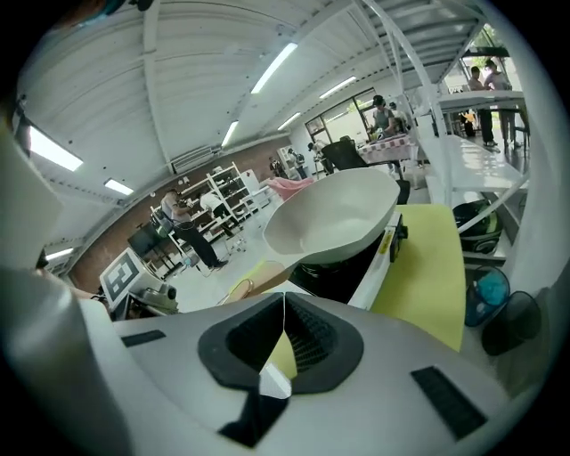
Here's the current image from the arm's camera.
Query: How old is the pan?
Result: The photo can't show how old the pan is.
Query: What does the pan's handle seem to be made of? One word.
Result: Wood
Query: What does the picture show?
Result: A wide-angle view from a gripper facing a light-coloured pan, in a large room with shelves, ceiling lights and several people in the background.
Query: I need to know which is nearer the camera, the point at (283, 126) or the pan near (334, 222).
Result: the pan near (334, 222)
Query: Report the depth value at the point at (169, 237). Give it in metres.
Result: around 3.48 metres
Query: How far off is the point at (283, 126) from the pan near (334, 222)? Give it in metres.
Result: around 5.61 metres
